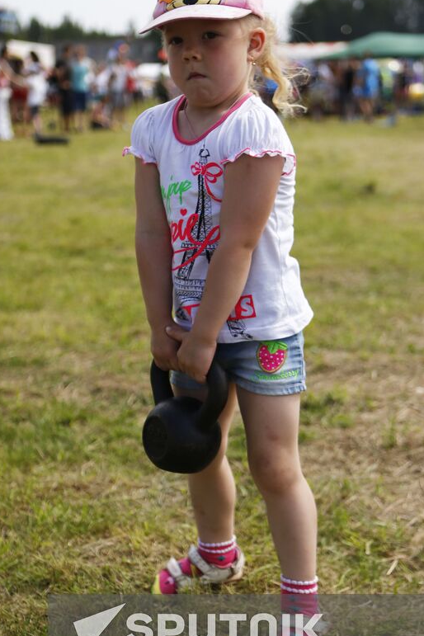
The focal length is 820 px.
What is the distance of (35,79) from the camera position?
657 inches

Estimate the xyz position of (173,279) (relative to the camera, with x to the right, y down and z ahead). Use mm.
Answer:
(-98, -99, 2100)

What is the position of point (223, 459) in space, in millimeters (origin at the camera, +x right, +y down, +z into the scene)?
(34, 402, 2331)

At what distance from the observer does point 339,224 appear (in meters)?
7.30

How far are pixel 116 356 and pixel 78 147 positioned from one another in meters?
10.8

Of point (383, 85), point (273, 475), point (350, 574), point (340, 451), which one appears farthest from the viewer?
point (383, 85)

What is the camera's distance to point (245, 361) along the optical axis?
6.69ft

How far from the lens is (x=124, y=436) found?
338cm

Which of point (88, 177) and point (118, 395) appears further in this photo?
point (88, 177)

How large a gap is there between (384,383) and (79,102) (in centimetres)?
1523

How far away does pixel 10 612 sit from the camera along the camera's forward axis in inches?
89.8

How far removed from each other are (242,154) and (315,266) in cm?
416

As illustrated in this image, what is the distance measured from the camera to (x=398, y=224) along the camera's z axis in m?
7.31

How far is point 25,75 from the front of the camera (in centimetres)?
1721

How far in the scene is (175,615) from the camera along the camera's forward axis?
2.33 m

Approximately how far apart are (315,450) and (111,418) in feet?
2.92

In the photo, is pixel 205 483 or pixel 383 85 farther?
pixel 383 85

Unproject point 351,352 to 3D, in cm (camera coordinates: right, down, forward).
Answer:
(74, 18, 432)

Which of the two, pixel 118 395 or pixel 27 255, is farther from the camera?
pixel 27 255

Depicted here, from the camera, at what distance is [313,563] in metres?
2.20

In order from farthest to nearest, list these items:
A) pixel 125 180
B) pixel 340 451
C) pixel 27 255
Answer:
pixel 125 180, pixel 27 255, pixel 340 451

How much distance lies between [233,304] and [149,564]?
1.05 metres

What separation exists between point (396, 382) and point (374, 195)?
5267 mm
